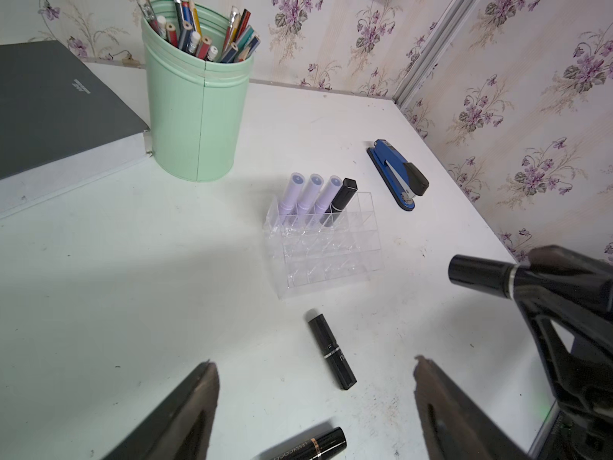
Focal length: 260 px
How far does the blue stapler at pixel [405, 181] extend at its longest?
13.4 centimeters
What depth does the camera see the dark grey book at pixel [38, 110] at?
26.7 centimeters
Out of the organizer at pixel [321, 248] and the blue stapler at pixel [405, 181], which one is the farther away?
the blue stapler
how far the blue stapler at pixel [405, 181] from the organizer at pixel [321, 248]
23.6 centimeters
